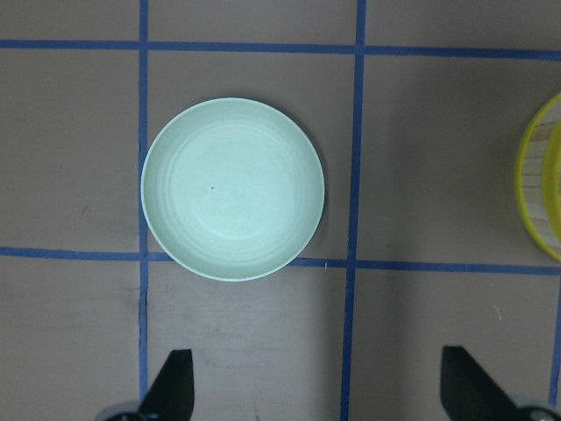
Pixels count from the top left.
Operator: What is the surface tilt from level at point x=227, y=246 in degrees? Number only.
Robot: 9
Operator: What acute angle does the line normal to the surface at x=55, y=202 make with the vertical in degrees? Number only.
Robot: 0
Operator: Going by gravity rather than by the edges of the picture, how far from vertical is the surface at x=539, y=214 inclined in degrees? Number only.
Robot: 2
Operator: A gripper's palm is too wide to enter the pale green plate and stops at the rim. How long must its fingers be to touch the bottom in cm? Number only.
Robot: 2.2
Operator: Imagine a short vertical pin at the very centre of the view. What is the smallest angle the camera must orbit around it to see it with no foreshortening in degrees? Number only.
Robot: 84
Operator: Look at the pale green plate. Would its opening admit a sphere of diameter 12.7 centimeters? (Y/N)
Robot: Y
